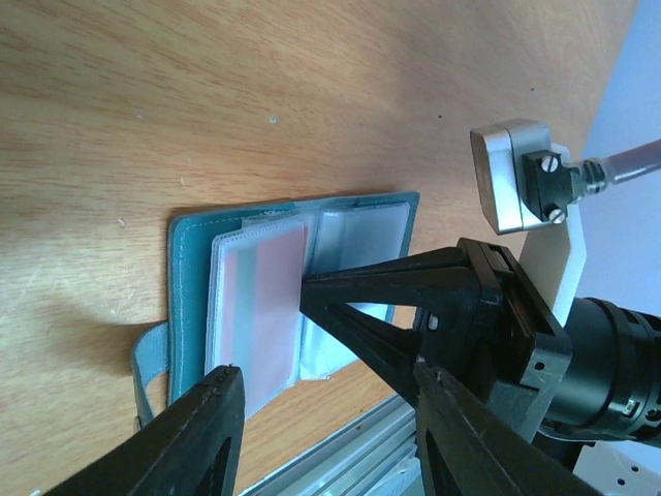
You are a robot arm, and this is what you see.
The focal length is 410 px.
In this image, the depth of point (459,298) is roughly 16 cm.
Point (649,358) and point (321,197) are 15 cm apart.
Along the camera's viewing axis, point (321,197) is 19 cm out.
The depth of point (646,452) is 37 cm.
